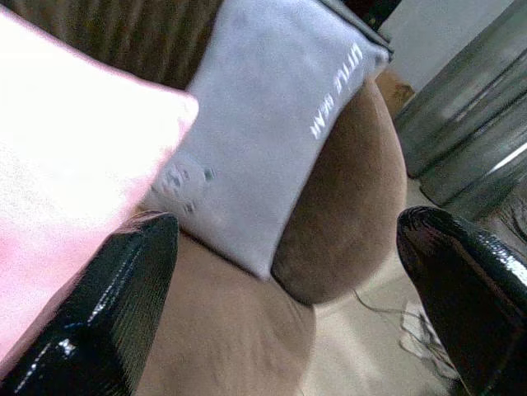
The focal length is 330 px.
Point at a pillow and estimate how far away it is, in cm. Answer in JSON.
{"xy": [284, 62], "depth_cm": 47.2}
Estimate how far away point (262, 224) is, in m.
0.50
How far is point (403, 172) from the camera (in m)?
0.59
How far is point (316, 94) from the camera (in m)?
0.49
